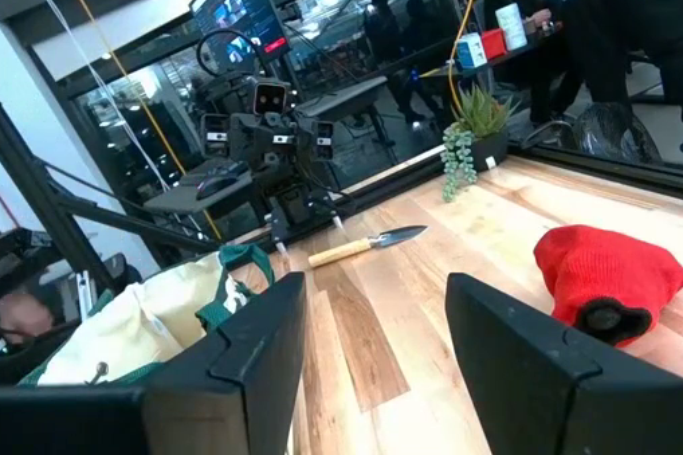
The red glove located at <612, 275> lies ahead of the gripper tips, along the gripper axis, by 15.4 cm.
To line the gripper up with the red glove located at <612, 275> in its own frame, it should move 16.4 cm right and 8.0 cm down.
